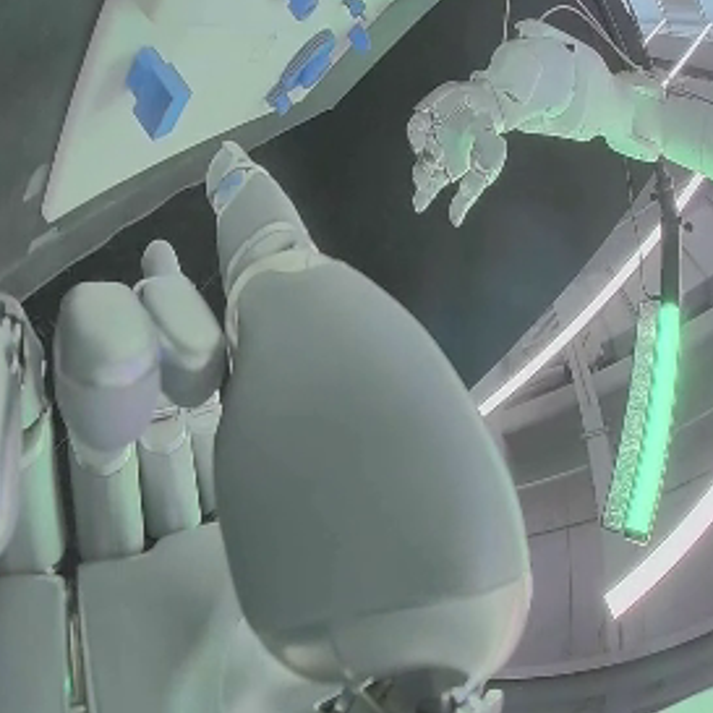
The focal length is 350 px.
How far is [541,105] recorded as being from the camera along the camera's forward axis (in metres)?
0.339

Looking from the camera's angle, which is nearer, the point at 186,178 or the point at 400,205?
the point at 186,178

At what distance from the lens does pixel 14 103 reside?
0.193ft

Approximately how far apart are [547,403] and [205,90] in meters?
3.653

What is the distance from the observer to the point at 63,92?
0.076 m

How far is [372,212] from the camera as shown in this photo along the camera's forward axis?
1335 millimetres

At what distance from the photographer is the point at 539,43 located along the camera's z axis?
1.026ft

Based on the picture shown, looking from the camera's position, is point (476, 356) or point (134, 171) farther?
point (476, 356)

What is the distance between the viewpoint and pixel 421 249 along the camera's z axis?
1.404 metres

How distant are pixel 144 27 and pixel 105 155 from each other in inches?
2.87

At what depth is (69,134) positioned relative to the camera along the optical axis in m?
0.091

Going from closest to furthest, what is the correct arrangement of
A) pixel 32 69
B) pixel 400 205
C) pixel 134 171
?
pixel 32 69 < pixel 134 171 < pixel 400 205

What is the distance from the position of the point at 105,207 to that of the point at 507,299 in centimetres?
156.3

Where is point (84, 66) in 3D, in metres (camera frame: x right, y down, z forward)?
(-0.085, -0.078, 0.075)

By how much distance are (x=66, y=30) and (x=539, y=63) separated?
0.426 m

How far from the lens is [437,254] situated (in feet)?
4.635

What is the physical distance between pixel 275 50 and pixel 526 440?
11.538ft

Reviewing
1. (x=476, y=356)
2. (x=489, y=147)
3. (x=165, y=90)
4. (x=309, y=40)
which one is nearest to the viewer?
(x=165, y=90)

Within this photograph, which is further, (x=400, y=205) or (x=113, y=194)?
(x=400, y=205)

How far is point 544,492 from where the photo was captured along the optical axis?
109.55 inches

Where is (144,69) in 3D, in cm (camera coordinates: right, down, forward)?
(-7.1, -8.3, 9.2)

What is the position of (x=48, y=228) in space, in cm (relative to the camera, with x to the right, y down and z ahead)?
(-16.7, -5.5, 13.6)

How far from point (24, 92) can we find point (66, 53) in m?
0.017
